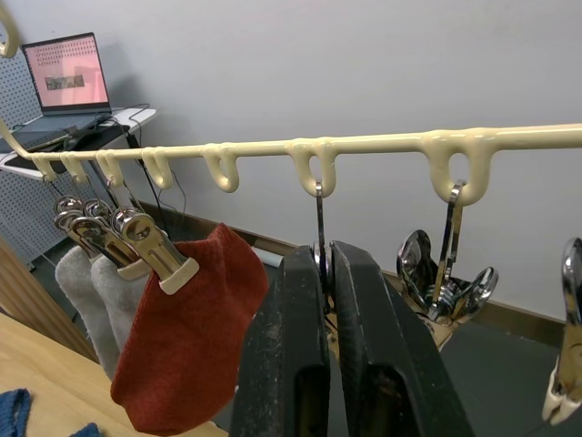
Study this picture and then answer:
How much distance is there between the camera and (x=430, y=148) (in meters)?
0.098

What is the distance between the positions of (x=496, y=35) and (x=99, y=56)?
3.456 feet

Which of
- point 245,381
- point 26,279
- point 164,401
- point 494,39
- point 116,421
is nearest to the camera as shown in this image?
point 245,381

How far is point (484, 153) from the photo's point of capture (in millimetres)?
93

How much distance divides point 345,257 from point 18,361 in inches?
17.30

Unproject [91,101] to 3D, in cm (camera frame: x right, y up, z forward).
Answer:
(-61.8, 35.0, 108.6)

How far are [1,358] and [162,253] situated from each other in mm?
365

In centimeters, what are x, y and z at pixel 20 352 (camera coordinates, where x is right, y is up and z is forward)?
(-29.4, -15.0, 38.0)

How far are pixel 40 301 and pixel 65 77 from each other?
0.927 meters

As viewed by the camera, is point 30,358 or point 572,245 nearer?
point 572,245

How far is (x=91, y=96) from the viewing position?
1081mm

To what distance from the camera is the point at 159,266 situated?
0.516 feet

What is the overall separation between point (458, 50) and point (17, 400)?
32.02 inches

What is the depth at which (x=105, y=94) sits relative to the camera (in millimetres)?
1066

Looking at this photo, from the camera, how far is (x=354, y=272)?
0.081 metres

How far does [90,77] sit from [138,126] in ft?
0.835

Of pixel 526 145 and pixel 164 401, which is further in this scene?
pixel 164 401

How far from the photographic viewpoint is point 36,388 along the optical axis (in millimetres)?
342

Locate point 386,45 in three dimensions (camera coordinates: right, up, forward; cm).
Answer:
(19.2, 34.0, 70.8)

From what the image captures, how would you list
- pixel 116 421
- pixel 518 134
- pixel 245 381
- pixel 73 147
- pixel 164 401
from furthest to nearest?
pixel 73 147 > pixel 116 421 > pixel 164 401 > pixel 518 134 > pixel 245 381

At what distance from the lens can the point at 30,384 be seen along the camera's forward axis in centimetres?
34.7

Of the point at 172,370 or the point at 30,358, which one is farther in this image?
the point at 30,358

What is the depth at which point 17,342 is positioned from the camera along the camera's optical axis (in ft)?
1.288
